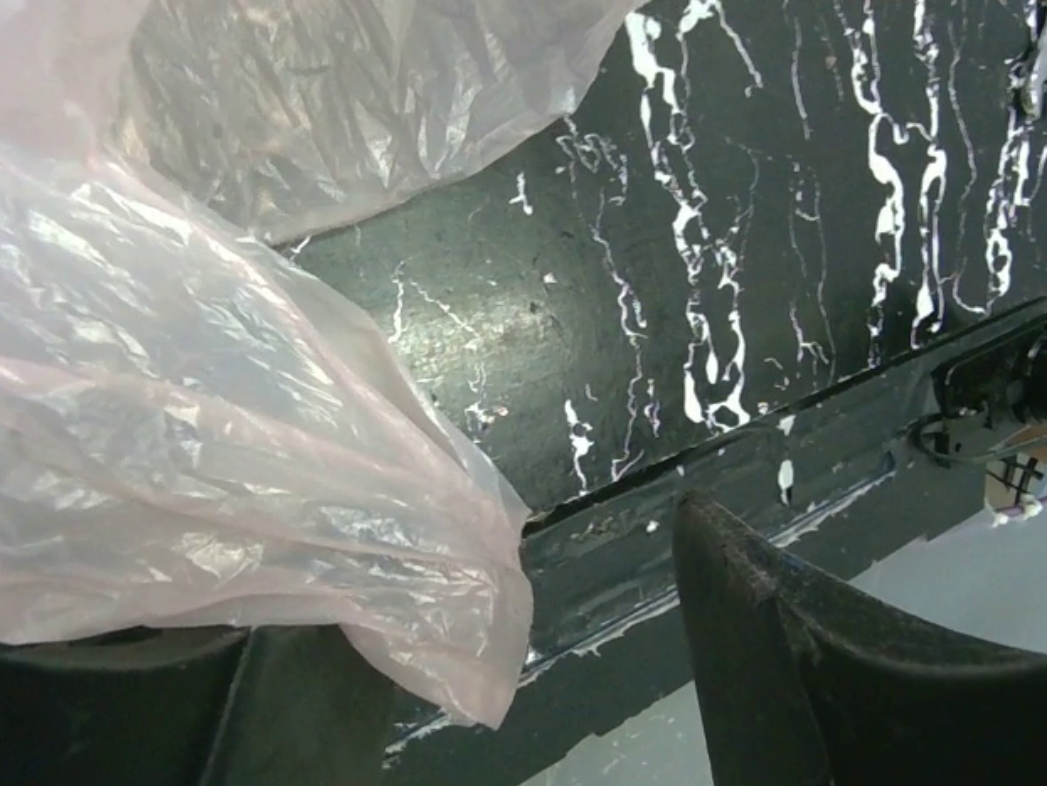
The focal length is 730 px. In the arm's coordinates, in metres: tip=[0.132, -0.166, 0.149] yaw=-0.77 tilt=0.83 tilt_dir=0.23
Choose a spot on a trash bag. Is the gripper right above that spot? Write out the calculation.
Trash bag: at (159, 453)
Spot straight below the gripper: (380, 405)
Error right in the picture: about -0.067 m
Error up in the picture: about -0.006 m
Picture right, in the arm's axes = (cos(yaw), sin(yaw)) = (cos(-0.77), sin(-0.77)) = (0.718, -0.696)
Picture up, in the arm's axes = (-sin(yaw), cos(yaw)) = (0.696, 0.718)
Move = error right * picture right + error up * picture up = -0.067 * (0.718, -0.696) + (-0.006) * (0.696, 0.718) = (-0.052, 0.042) m
Goal = tip + move = (0.132, -0.166) + (-0.052, 0.042) = (0.080, -0.124) m
Distance to move = sqrt((-0.052)^2 + 0.042^2) = 0.067 m
Lined up (within 0.02 m)? 0.067 >= 0.02, so no
